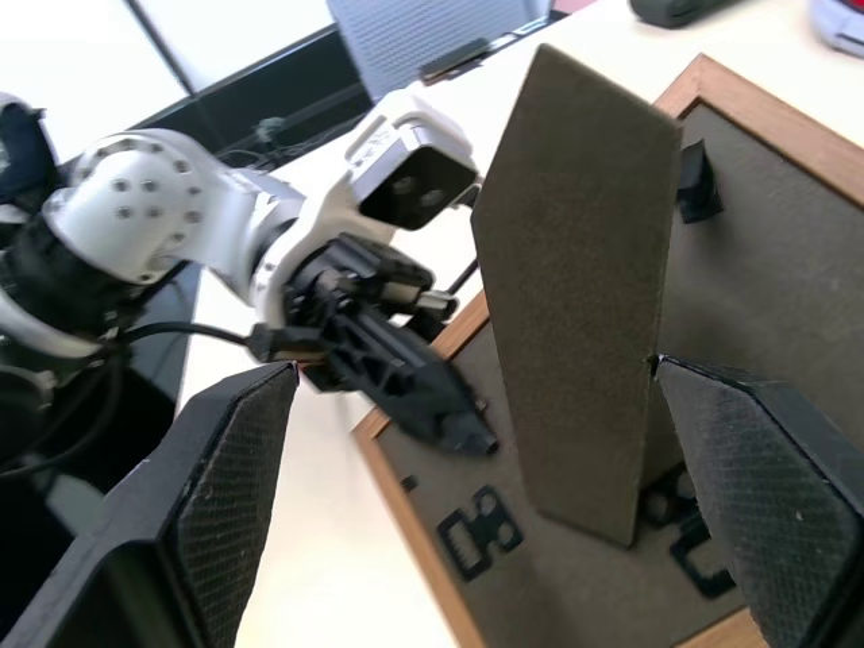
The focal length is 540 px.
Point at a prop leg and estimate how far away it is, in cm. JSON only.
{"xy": [581, 284], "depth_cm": 10.9}
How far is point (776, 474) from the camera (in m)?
0.068
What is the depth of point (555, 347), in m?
0.120
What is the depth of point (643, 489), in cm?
13.1
